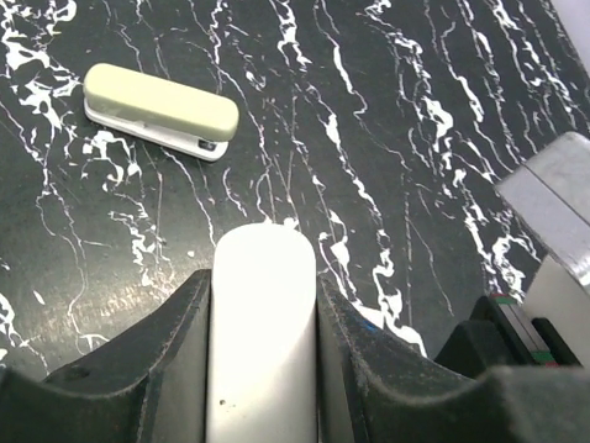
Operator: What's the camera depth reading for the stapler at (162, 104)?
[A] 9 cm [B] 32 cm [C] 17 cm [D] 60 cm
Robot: [B] 32 cm
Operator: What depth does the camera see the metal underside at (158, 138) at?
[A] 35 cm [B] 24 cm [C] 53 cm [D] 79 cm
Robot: [A] 35 cm
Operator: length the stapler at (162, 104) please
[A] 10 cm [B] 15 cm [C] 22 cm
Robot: [A] 10 cm
